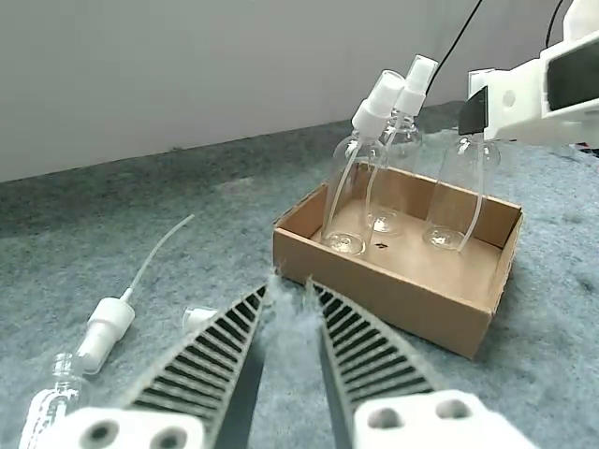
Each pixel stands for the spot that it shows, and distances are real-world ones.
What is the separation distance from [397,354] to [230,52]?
445 millimetres

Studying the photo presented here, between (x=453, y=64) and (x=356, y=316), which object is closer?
(x=356, y=316)

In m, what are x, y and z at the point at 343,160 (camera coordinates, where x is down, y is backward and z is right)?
(-0.047, -0.313, 0.033)

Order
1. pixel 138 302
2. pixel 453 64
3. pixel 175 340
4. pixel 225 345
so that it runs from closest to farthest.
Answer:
pixel 225 345 → pixel 175 340 → pixel 138 302 → pixel 453 64

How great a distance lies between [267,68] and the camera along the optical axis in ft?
1.656

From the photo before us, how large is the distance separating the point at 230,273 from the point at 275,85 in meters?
0.290

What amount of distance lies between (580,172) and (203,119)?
469mm

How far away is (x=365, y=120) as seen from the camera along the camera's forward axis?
289mm

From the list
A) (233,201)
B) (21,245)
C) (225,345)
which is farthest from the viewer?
(233,201)

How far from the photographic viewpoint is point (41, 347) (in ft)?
0.839

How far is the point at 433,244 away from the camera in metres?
0.374

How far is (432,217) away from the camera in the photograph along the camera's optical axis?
0.380 m

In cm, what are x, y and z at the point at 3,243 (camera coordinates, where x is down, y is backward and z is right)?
(1.5, -33.3, -23.3)

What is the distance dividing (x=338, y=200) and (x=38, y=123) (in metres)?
0.296

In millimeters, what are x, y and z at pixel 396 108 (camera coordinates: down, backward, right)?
(-90, -330, 75)

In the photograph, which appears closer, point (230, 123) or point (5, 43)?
point (5, 43)

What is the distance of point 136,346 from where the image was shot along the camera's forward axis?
26.1 cm

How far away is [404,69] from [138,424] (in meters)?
0.646

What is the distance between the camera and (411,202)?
0.404m

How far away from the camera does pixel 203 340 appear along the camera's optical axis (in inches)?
4.05

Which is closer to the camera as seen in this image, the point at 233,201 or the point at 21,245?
the point at 21,245

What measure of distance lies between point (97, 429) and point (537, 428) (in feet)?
0.804

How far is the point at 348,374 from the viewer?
93 mm
